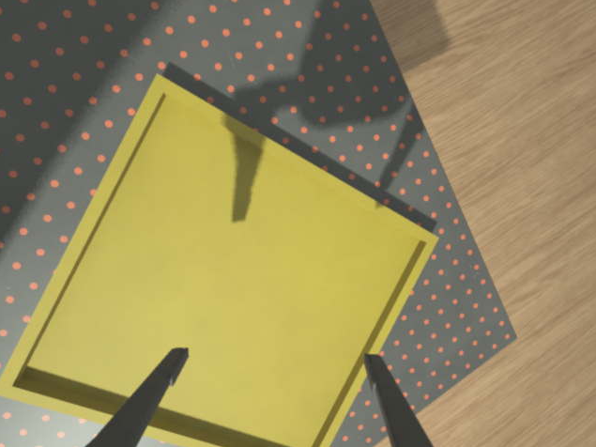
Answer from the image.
Q1. Less than 0.15 m between the lens and the tray seen at (x=218, y=286)? Reply YES or NO.
A1. NO

Q2. Less than 0.4 m between the lens and point (x=323, y=309)? Reply YES or NO.
A2. YES

Q3. Less than 0.4 m between the lens and point (x=35, y=23)? Reply YES or NO.
A3. YES

Q4. Less than 0.3 m between the lens and point (x=186, y=142)? Reply YES or NO.
A4. YES

Q5. Less than 0.51 m between the lens and point (x=137, y=197)? Reply YES or NO.
A5. YES

Q6. Less than 3 m between the lens and point (x=591, y=363)? Reply YES or NO.
A6. YES

Q7. Please report the distance between the lens and point (x=481, y=141). Measure in m.
A7. 1.15

